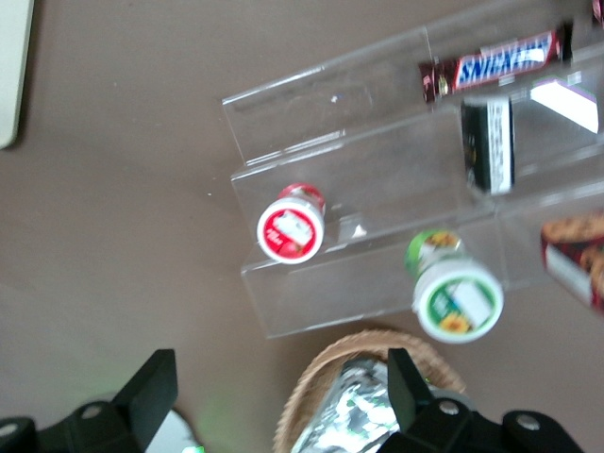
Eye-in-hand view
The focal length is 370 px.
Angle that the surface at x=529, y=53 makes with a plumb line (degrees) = 84 deg
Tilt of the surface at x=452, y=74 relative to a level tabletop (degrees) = 19 deg
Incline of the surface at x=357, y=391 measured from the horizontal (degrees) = 24 deg
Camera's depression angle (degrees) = 70 deg
